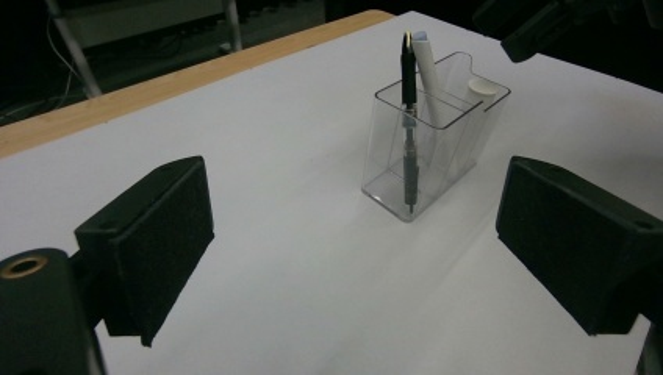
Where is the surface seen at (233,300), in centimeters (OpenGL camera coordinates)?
(-7.1, -8.2, -24.7)

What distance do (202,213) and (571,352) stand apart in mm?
266

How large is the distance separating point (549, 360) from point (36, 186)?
1.476 feet

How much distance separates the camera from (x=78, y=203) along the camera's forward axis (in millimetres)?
305

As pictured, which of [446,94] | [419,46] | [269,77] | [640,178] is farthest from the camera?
[269,77]

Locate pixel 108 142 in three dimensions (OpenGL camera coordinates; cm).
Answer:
(-24.3, 4.9, -36.8)

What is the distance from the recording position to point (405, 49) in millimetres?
263

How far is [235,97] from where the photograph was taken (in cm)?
44.1

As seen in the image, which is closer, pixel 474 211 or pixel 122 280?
pixel 122 280

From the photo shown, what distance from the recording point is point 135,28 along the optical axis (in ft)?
5.195

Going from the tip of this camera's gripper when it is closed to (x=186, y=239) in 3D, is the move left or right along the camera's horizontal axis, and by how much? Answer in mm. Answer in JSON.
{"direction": "left", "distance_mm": 44}

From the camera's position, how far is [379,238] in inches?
11.48

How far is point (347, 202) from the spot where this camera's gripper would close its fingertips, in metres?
0.208

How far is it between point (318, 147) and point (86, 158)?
24.0cm

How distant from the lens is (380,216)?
0.310 meters

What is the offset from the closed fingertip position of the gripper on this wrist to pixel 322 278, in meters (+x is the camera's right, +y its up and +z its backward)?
(-0.016, -0.069, -0.151)

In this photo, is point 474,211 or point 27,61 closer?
point 474,211

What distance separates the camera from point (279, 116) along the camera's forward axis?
415mm

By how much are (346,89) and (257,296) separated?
312 mm

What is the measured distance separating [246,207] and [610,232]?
28.0cm

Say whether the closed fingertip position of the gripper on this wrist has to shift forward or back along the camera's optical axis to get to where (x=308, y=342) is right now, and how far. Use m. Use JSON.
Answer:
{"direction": "forward", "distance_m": 0.117}

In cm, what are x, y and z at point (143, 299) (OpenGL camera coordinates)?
(-3.7, -2.2, -6.6)

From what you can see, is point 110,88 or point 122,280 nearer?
point 122,280

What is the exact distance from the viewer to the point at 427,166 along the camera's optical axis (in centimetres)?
25.6

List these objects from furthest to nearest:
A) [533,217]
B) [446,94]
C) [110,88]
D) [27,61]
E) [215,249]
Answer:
[110,88], [27,61], [446,94], [215,249], [533,217]

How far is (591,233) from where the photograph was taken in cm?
6.7

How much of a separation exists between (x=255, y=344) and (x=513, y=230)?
0.631 ft
